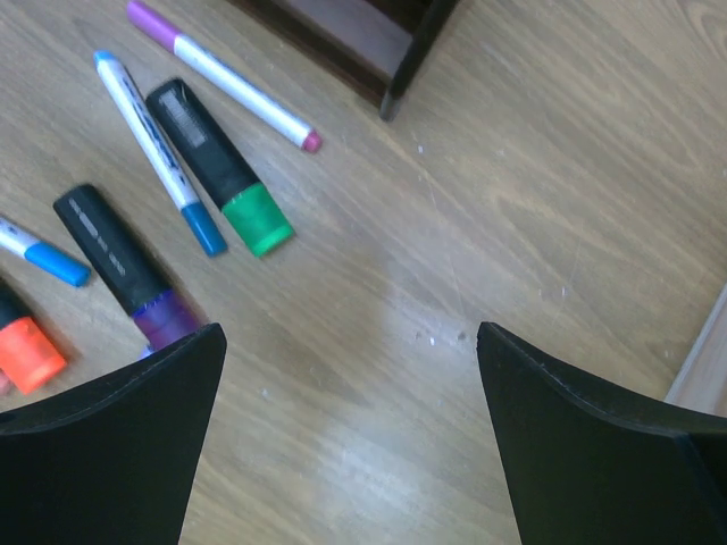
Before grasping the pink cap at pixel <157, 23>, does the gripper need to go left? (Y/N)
Y.
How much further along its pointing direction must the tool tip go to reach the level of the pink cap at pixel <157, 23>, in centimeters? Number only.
17.6
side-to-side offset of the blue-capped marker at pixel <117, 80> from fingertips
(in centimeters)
left 12.6
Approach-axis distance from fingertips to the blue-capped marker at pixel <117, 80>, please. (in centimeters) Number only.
15.2
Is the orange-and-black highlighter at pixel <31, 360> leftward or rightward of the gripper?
left
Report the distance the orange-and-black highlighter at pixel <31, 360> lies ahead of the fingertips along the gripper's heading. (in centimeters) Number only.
3.6
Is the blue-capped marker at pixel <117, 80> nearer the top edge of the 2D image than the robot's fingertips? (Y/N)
Y.
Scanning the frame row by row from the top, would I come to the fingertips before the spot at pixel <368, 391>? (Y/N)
Y.
